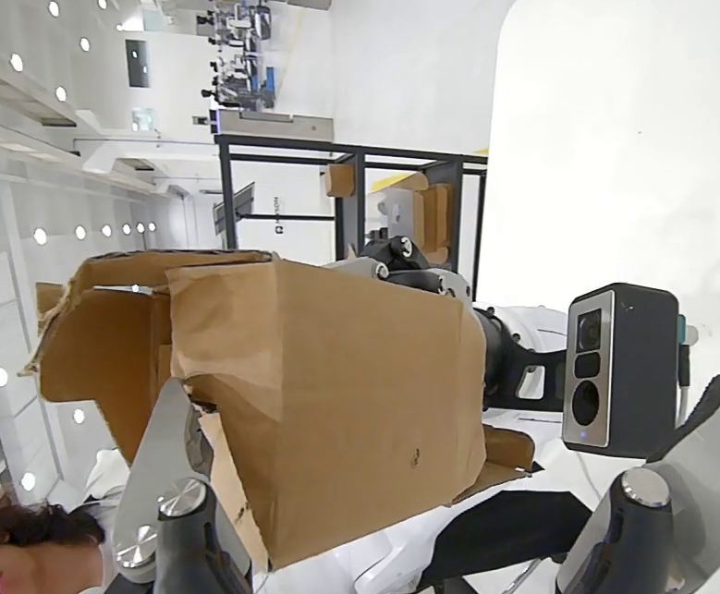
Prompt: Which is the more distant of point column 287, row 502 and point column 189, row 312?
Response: Point column 189, row 312

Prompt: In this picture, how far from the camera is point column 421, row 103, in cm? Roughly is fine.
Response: 277 centimeters

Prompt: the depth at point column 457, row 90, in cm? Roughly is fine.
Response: 229 centimeters

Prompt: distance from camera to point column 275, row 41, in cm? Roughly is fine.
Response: 529 centimeters

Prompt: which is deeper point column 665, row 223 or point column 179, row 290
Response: Point column 665, row 223

